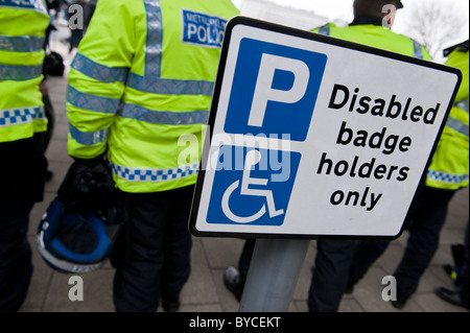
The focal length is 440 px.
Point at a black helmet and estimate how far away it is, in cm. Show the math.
Pixel: (77, 236)
Edges: (38, 246), (122, 223)
Size in the image = √((122 - 38)² + (246 - 223)²) = 87 px
Actual size ≈ 29.6 cm
Distance from the camera = focal length × actual size / size in the image = 440 × 29.6 / 87 = 149.7 cm
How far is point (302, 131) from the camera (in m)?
0.915
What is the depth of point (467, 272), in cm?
231.3
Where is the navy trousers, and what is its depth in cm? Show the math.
Pixel: (153, 250)
Edges: (135, 311), (170, 190)
Size in the image = √((170 - 135)² + (311 - 190)²) = 126 px
Actual size ≈ 48.2 cm
Distance from the camera = focal length × actual size / size in the image = 440 × 48.2 / 126 = 168.3 cm
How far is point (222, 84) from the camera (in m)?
0.845
